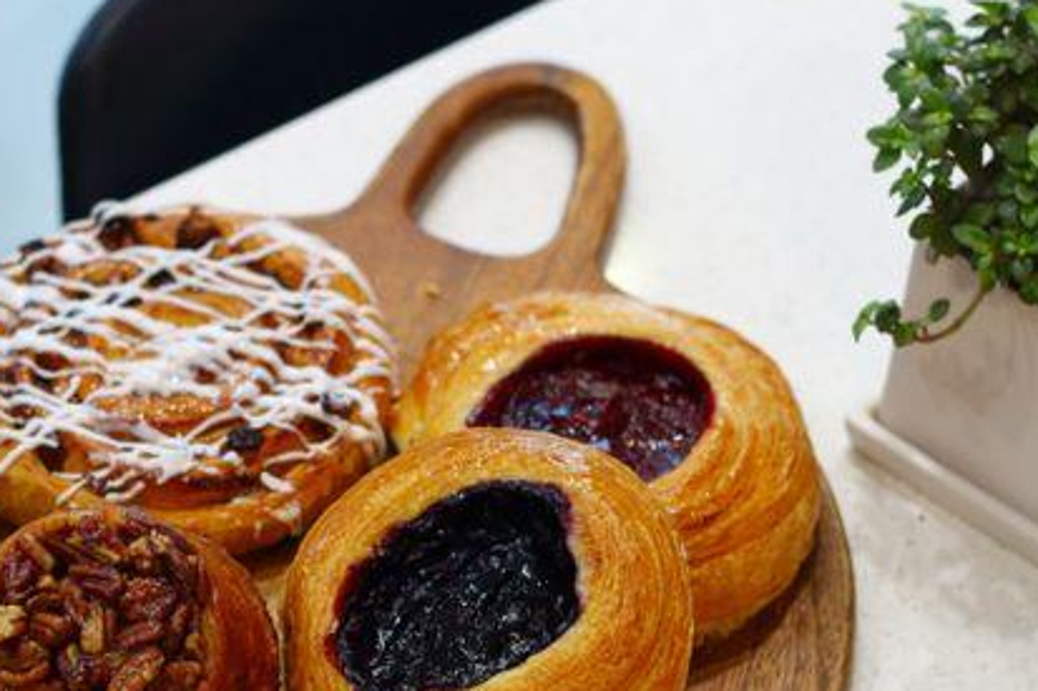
> how long is the red jam filling at x=606, y=400 actually, not in the image
Answer in cm.
About 5.8 centimeters
> Sanity check: how long is the blueberry jam filling at x=458, y=594 really (cm)?
About 6.6 centimeters
> Estimate the true distance between the blueberry jam filling at x=458, y=594 and the board handle hole at x=519, y=174. Answer in cm.
About 22.6 centimeters
> will need to grip the board handle hole, how wide is it
Answer in cm.
About 4.0 centimeters
> Distance, the red jam filling at x=606, y=400 to the pastry at x=167, y=373 (cm)?
About 11.7 centimeters
